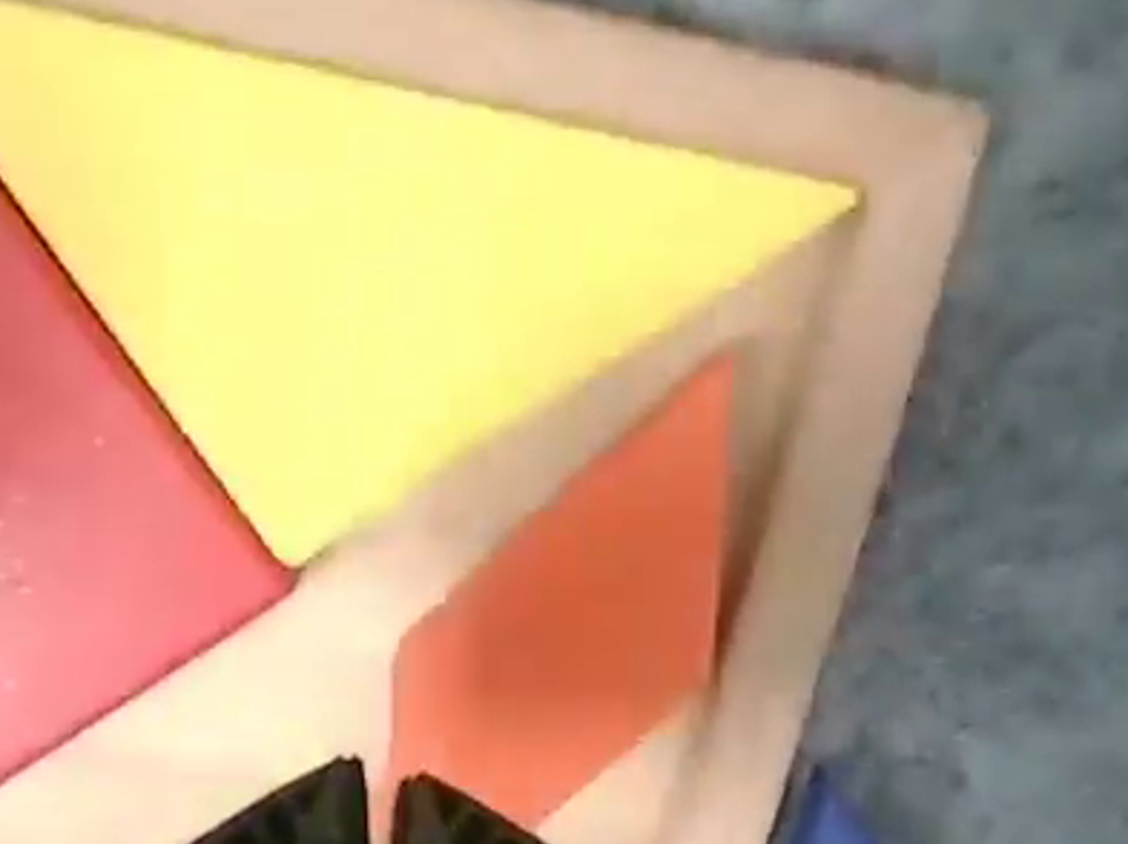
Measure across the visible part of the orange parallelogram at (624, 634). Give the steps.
Real size: about 2.7 cm
Endpoints: (524, 525), (687, 702)
Apparent size = sqrt((687 - 524)^2 + (702 - 525)^2) = 241 px
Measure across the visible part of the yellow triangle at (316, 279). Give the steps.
Real size: about 4.7 cm
Endpoints: (259, 533), (362, 79)
Apparent size = sqrt((362 - 259)^2 + (533 - 79)^2) = 466 px
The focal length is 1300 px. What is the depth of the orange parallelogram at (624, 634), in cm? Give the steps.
Distance from the camera = focal length * real size / apparent size = 1300 * 2.7 / 241 = 14.6 cm
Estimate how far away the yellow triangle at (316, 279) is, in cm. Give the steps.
Distance from the camera = focal length * real size / apparent size = 1300 * 4.7 / 466 = 13.1 cm
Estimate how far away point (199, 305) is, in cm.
13.5
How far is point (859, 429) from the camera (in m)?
0.133
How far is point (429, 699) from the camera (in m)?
0.149
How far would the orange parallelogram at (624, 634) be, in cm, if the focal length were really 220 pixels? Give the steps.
Distance from the camera = focal length * real size / apparent size = 220 * 2.7 / 241 = 2.5 cm
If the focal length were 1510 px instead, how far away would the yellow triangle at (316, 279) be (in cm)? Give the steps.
Distance from the camera = focal length * real size / apparent size = 1510 * 4.7 / 466 = 15.2 cm
